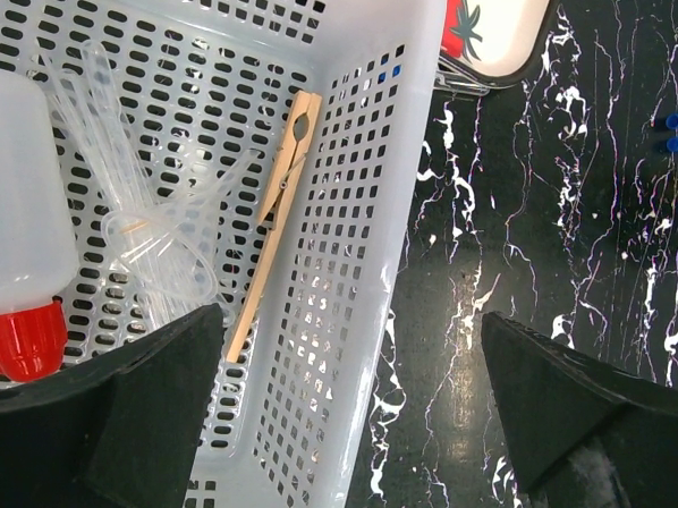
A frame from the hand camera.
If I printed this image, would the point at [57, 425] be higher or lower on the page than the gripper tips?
In the image, the point at [57, 425] appears lower than the gripper tips.
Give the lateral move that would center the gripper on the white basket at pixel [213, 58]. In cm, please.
The off-center distance of the white basket at pixel [213, 58] from the gripper centerline is 9.1 centimeters left.
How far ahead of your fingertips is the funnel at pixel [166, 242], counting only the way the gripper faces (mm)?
Measured along the approach axis, the fingertips are short of the funnel at pixel [166, 242] by 93 millimeters.
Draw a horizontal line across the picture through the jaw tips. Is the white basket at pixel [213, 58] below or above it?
In the picture, the white basket at pixel [213, 58] is above the jaw tips.
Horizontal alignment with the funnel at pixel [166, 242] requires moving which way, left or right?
From the hand's current position, the funnel at pixel [166, 242] is to the left.
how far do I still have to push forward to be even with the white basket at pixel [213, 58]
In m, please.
The white basket at pixel [213, 58] lies ahead of the gripper tips, along the gripper axis, by 0.193 meters.
